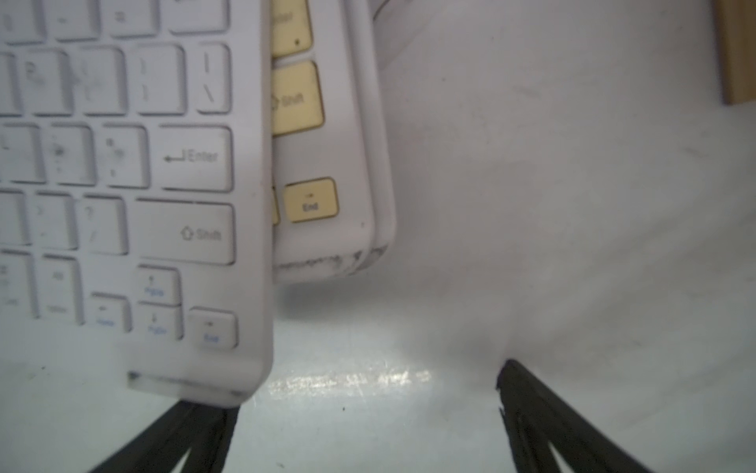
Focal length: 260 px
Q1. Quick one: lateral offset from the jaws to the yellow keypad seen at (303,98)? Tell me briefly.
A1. 17 millimetres left, approximately.

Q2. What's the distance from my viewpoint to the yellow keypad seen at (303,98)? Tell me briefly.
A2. 66 millimetres.

